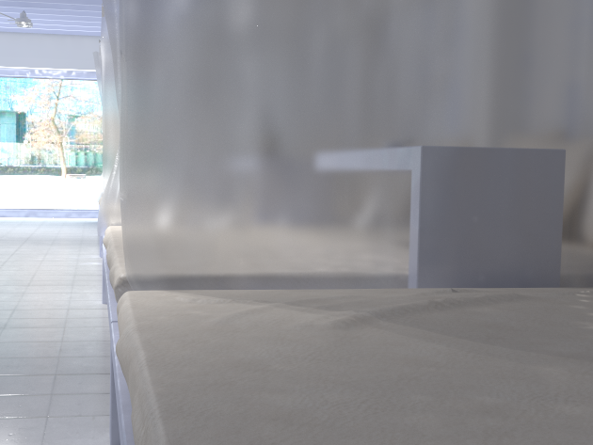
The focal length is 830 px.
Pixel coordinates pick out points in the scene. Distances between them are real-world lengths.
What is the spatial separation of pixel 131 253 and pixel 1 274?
3493 mm

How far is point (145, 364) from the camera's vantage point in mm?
1163

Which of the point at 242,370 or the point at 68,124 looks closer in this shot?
the point at 242,370

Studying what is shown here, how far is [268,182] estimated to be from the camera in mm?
2066

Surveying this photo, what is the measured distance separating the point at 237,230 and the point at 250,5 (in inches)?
21.8

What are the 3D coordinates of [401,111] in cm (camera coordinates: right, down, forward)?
(27, -29, 217)

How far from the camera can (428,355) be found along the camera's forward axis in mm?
1276

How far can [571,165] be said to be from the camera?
2302 mm

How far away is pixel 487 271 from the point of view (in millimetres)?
2240

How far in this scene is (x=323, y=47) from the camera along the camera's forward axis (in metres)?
2.10

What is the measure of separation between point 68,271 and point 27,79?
26.3ft

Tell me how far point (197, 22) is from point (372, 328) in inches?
37.9

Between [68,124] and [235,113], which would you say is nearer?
[235,113]

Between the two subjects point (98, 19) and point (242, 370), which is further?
point (98, 19)

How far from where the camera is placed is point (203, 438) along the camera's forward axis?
84 centimetres

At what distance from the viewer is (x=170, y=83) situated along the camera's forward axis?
2025 millimetres

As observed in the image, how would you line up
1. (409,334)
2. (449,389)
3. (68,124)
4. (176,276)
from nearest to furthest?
(449,389) < (409,334) < (176,276) < (68,124)

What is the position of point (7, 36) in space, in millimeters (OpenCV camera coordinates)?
(-3804, -2453, 10750)

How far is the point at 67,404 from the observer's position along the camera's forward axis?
2.34m

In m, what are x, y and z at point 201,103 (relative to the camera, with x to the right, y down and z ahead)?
(-0.23, -0.29, 2.04)

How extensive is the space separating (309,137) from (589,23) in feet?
2.73

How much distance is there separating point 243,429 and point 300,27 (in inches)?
54.5

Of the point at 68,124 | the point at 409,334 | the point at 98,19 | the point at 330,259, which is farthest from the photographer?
the point at 68,124
